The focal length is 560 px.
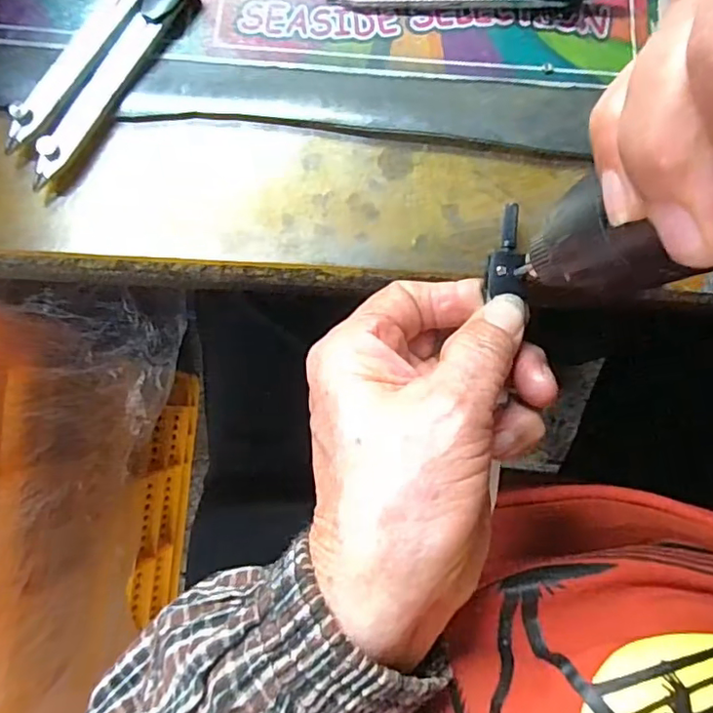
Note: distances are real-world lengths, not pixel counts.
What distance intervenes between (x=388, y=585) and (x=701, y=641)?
12.2cm

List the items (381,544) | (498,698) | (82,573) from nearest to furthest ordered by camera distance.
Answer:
(381,544) → (498,698) → (82,573)

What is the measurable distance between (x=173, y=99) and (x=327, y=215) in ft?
0.24

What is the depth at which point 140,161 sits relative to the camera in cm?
20.8

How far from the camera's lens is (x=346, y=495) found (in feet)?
0.51

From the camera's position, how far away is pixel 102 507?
1.777 feet

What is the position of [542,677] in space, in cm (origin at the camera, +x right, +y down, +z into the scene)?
(6.4, 10.9, 19.6)

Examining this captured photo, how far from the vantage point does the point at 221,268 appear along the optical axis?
0.691ft

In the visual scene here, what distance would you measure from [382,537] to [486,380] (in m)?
0.06

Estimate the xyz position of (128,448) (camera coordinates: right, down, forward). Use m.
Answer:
(-0.233, 0.093, 0.575)

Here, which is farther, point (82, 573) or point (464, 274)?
point (82, 573)

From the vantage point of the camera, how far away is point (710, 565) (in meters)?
0.22

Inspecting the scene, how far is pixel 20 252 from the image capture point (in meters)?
0.21

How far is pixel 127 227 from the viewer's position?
0.675 feet

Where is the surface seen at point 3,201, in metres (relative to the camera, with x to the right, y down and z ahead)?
(-0.132, -0.058, 0.205)

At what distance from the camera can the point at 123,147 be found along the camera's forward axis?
0.21 m

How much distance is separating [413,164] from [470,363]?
87 mm

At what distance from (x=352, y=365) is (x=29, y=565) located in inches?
16.09

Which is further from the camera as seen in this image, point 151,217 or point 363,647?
point 151,217

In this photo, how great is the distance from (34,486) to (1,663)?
12.4 cm

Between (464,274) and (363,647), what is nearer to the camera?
(363,647)

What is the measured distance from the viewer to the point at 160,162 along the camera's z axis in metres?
0.21

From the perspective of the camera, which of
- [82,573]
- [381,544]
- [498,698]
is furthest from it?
[82,573]
